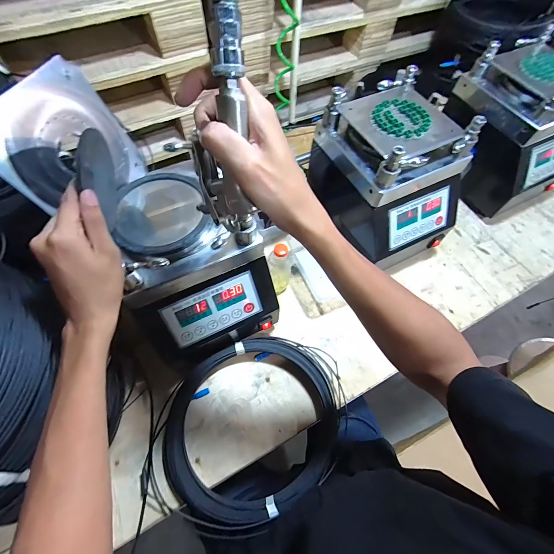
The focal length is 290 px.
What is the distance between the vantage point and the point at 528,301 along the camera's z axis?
4.738 ft

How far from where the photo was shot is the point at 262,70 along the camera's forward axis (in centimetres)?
82.0

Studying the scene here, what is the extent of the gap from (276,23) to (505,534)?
1.049m

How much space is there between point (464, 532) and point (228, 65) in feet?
1.269

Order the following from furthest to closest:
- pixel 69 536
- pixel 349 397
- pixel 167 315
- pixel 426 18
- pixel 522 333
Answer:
pixel 522 333, pixel 426 18, pixel 349 397, pixel 167 315, pixel 69 536

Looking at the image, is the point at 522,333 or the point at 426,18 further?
the point at 522,333

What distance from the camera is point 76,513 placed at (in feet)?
0.824

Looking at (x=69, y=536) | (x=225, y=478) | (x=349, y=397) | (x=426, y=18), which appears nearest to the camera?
(x=69, y=536)

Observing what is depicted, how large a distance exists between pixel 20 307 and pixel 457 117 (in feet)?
3.158

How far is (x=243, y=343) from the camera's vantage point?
0.549m

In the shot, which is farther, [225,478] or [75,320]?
[225,478]

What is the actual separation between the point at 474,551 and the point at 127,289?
0.428 metres

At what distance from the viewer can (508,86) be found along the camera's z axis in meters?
0.626

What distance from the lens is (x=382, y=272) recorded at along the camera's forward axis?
29.5 centimetres

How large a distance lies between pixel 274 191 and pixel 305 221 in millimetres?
37

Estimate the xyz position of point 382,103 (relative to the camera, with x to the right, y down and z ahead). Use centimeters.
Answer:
(19.7, -32.5, 53.5)

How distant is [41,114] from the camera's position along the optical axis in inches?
13.48

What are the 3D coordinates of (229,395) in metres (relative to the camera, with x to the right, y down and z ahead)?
(-0.090, 0.226, 0.548)

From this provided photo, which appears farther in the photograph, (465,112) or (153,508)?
(465,112)

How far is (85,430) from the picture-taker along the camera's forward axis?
10.71 inches

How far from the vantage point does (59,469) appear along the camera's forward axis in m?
0.252

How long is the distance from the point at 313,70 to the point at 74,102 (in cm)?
80.5

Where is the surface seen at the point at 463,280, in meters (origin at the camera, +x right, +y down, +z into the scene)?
(0.443, 0.009, 0.679)
